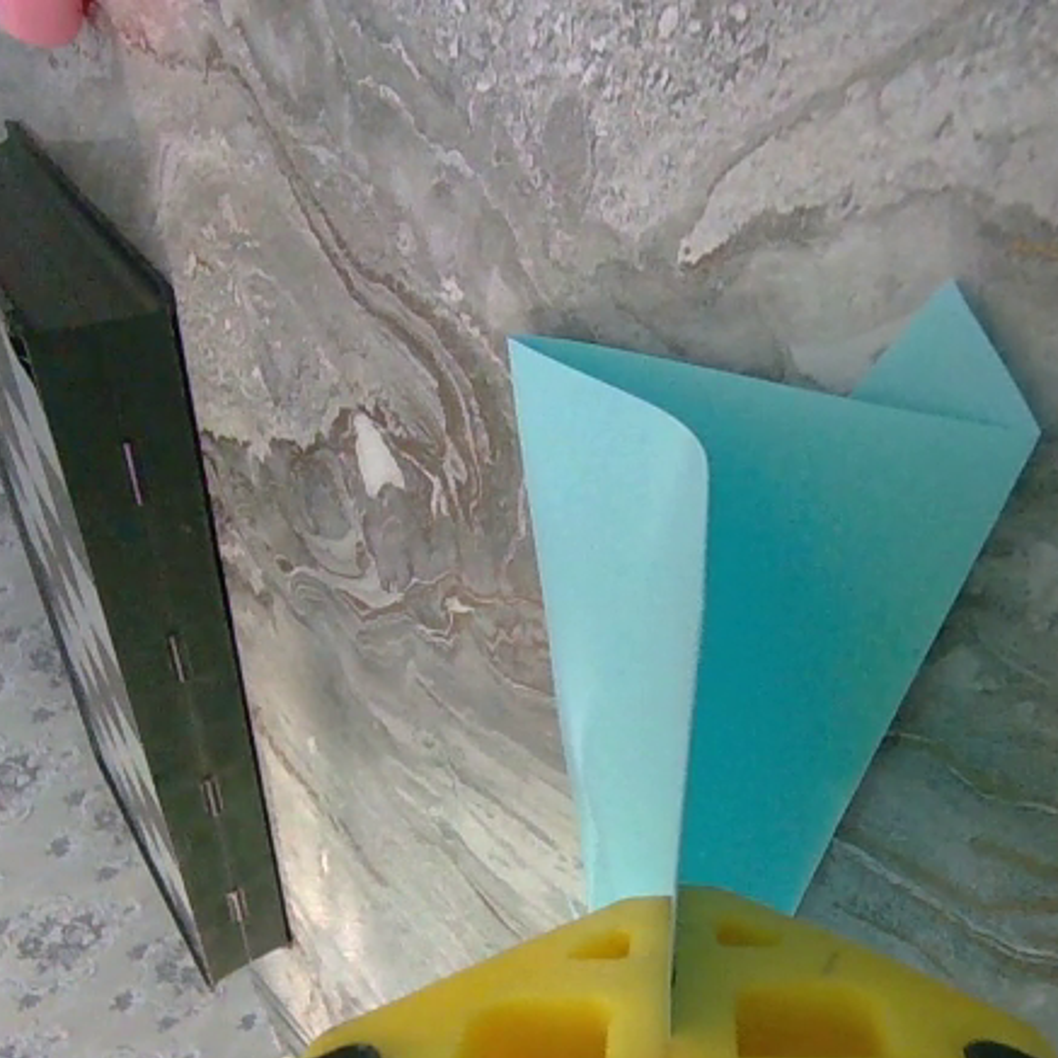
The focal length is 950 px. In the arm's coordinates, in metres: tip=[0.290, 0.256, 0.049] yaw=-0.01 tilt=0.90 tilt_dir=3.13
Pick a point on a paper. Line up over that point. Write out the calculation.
Paper: pixel (759, 545)
Where the gripper would land: (890, 803)
Offset right in the image ~ -0.018 m
Offset up in the image ~ 0.029 m
Image right, in the arm's axes = (cos(yaw), sin(yaw)) = (cos(-0.01), sin(-0.01)) = (1.000, -0.010)
Image up, in the arm's axes = (-sin(yaw), cos(yaw)) = (0.010, 1.000)
Move = offset right * image right + offset up * image up = -0.018 * (1.000, -0.010) + 0.029 * (0.010, 1.000) = (-0.018, 0.029) m
New position = tip + move = (0.290, 0.256) + (-0.018, 0.029) = (0.272, 0.285) m
Length of the move = sqrt((-0.018)**2 + 0.029**2) = 0.034 m
Lined up before the move (within 0.02 m)? 0.034 >= 0.02, so no
